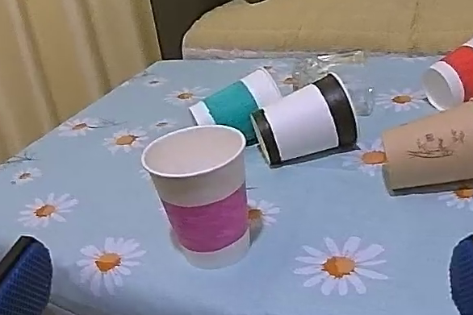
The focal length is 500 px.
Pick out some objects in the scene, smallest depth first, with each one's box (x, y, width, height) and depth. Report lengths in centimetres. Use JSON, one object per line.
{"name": "red white paper cup", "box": [142, 125, 108, 143], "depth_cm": 31.5}
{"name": "white black paper cup", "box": [252, 73, 106, 93], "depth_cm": 46.3}
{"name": "teal white paper cup", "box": [190, 68, 93, 75], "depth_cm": 51.3}

